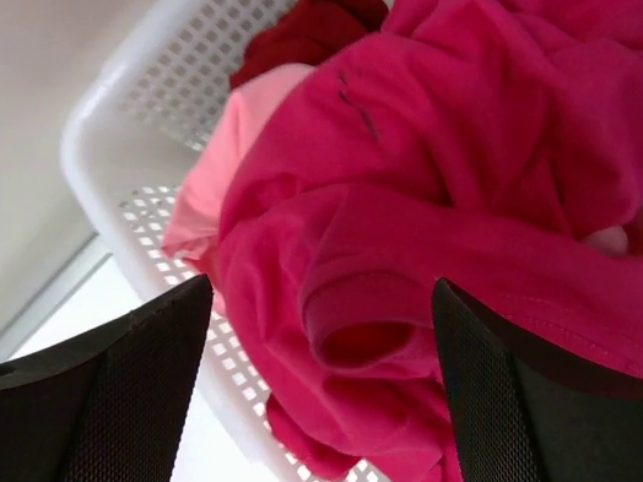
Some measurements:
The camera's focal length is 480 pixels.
Quick one: depth of the basket wall near x=119, y=108? (Unit: cm)
Answer: 30.3
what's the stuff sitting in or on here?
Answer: white perforated plastic basket
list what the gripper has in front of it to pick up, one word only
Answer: clothes
What's the extra depth of the surface at x=87, y=79 beyond the bright magenta-red shirt near x=487, y=157? (Unit: cm)
Answer: 11.4
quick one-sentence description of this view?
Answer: Two black gripper fingers are over a white basket holding magenta fabric, with some light pink and dark red cloth beside it.
Say how far the bright magenta-red shirt near x=487, y=157 is from the basket wall near x=119, y=108. (Unit: cm)
Answer: 23.1
